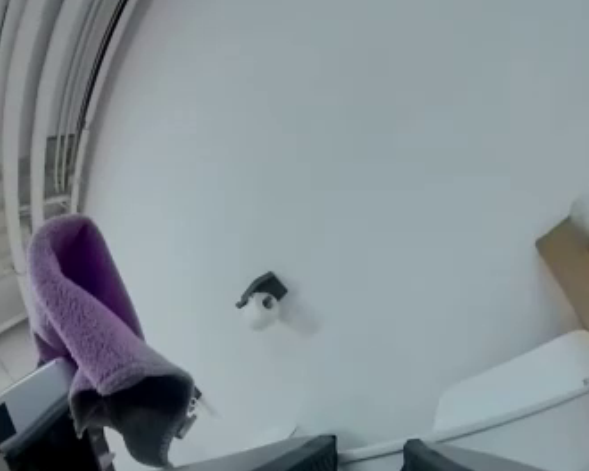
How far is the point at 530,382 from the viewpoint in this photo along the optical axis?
1.091 ft

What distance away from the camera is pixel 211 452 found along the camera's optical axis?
1828mm

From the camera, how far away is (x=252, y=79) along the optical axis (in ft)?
2.952

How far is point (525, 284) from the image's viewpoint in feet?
1.782

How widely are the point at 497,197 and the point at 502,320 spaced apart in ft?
1.153

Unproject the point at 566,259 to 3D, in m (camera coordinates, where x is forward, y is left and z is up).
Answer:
(0.347, -0.497, -0.013)

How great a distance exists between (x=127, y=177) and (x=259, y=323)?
1.086m

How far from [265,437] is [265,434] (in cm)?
4.8

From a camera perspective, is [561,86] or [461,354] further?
[461,354]

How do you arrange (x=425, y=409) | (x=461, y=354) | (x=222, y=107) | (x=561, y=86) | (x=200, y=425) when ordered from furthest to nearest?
(x=200, y=425) > (x=222, y=107) > (x=425, y=409) > (x=461, y=354) > (x=561, y=86)

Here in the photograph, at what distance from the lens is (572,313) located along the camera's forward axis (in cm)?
46.7

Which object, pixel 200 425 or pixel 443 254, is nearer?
pixel 443 254

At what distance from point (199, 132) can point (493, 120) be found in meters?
0.978

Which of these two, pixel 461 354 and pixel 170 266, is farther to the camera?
pixel 170 266

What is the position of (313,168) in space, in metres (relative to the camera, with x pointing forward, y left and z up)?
(0.840, -0.052, 0.203)

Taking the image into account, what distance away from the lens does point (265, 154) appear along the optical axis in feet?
3.036

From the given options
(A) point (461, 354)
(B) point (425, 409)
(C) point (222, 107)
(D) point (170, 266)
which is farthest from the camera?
(D) point (170, 266)

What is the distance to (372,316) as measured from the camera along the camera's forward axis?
0.818 metres

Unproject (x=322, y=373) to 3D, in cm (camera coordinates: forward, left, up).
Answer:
(98.2, -9.3, -54.7)

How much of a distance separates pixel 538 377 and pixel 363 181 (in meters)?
0.655

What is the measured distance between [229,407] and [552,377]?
1627 mm

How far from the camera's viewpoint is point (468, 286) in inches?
25.02

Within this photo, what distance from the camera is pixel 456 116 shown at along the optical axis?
0.600 metres
